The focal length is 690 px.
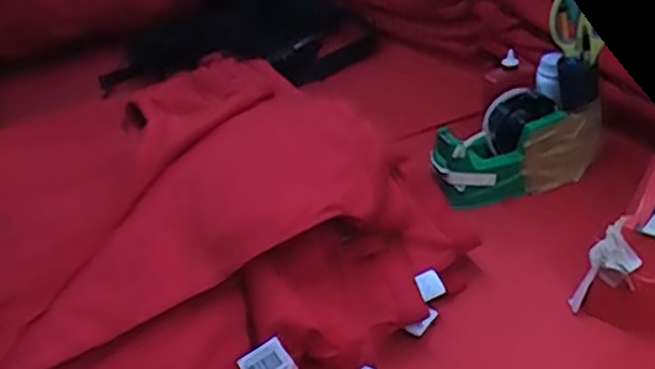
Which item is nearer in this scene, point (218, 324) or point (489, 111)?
point (218, 324)

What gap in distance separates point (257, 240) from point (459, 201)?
0.282 m

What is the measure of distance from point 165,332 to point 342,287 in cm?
13.2

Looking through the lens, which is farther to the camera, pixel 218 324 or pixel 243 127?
pixel 243 127

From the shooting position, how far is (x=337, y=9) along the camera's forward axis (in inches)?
40.38

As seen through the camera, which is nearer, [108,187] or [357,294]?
[357,294]

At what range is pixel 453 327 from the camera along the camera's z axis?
0.565 m

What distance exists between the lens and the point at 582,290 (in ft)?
1.859

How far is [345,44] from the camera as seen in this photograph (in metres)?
1.044

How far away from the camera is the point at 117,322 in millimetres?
463

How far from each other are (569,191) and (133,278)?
455mm

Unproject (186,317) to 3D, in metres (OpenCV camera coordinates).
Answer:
(-0.094, 0.089, 0.463)

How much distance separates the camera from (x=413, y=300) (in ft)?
1.797

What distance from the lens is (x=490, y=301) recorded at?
0.586 meters

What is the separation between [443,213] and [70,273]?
32.1cm

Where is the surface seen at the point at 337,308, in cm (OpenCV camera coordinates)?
(0.8, 9.0, 50.2)

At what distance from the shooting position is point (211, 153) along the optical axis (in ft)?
1.780

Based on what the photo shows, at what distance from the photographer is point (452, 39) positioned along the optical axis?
0.975m

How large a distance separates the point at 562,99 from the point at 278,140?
1.095 ft

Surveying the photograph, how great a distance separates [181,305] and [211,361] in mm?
42

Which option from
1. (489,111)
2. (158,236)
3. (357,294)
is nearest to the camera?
(158,236)

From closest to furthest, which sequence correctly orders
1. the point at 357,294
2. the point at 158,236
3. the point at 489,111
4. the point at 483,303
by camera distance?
the point at 158,236 → the point at 357,294 → the point at 483,303 → the point at 489,111

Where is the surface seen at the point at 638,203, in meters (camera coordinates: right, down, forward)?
(0.256, 0.016, 0.570)
